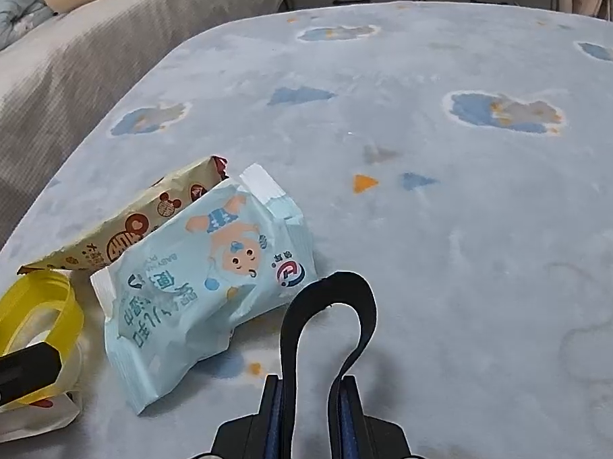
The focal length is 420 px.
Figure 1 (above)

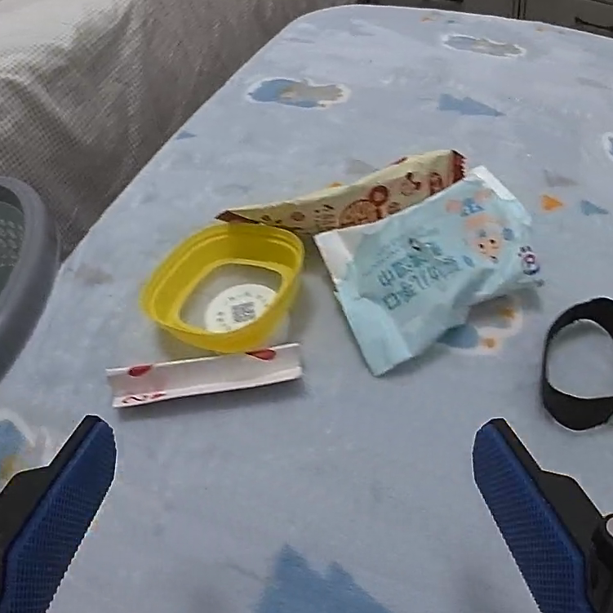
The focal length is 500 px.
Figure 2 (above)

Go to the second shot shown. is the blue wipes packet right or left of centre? Right.
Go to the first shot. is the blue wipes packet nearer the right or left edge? Left.
